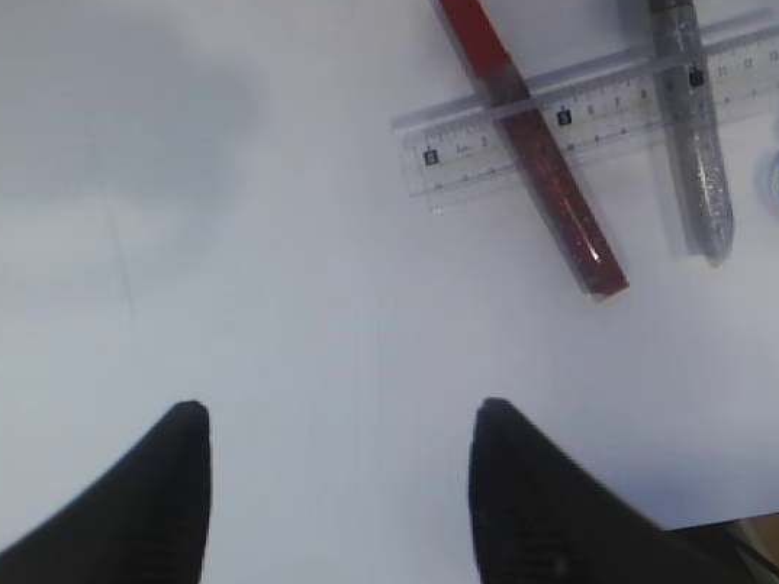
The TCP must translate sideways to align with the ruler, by 9.8 cm to the right.
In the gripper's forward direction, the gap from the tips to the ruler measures 16.4 cm.
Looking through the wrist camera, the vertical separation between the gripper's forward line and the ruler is 2.8 cm up.
